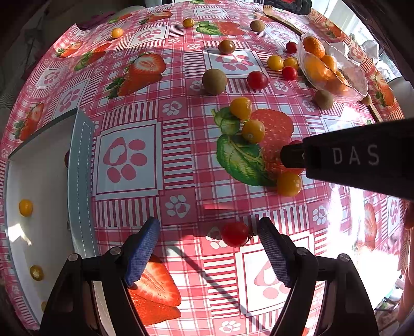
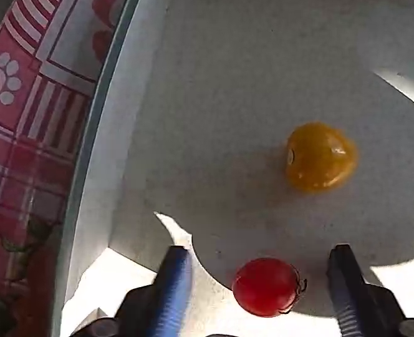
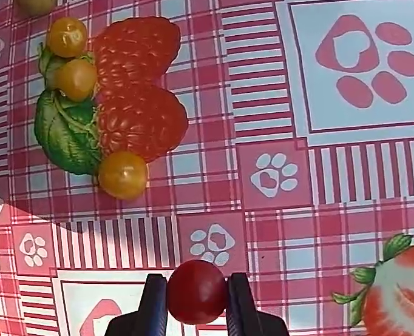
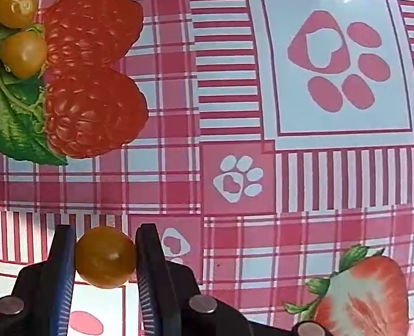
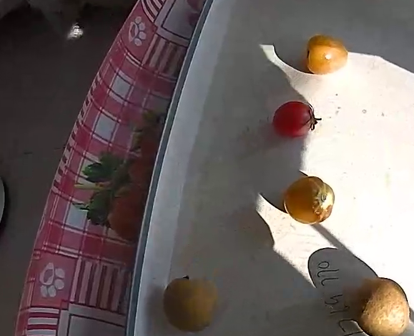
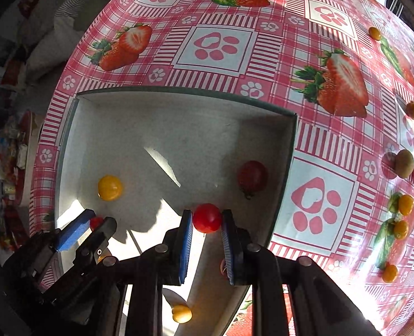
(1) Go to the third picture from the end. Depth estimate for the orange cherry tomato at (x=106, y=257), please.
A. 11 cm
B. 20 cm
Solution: A
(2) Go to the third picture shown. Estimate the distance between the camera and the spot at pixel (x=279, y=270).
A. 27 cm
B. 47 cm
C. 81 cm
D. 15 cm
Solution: D
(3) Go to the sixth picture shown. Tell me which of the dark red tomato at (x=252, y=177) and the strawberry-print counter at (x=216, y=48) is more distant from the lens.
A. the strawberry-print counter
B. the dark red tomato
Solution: A
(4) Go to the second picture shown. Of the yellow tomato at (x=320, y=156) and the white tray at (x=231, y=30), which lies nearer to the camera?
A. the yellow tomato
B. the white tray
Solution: A
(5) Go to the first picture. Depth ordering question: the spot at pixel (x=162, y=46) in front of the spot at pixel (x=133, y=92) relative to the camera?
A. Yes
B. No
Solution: B
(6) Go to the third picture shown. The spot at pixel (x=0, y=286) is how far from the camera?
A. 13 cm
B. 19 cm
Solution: B
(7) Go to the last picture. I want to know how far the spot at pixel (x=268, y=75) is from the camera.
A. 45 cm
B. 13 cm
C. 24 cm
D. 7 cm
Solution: B
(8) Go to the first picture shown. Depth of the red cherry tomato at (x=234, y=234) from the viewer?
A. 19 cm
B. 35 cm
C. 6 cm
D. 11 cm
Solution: D
